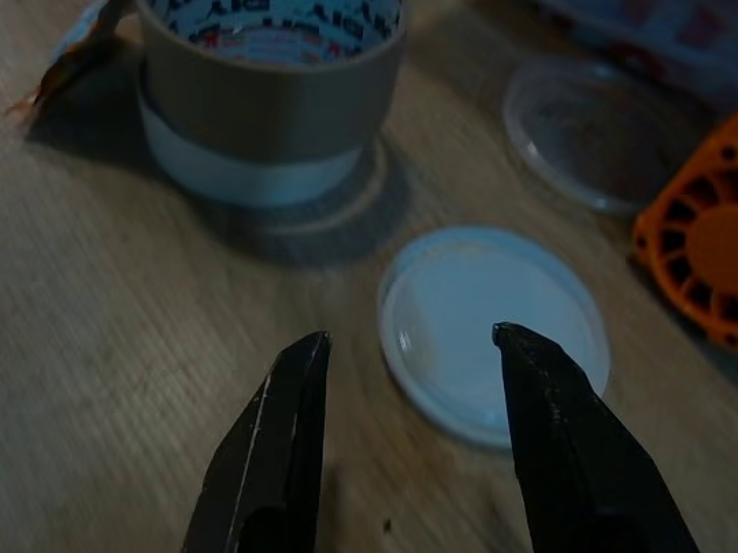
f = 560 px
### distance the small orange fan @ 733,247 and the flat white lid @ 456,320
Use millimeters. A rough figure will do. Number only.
86

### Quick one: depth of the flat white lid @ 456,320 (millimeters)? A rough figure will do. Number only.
170

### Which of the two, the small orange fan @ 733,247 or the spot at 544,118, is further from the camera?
spot at 544,118

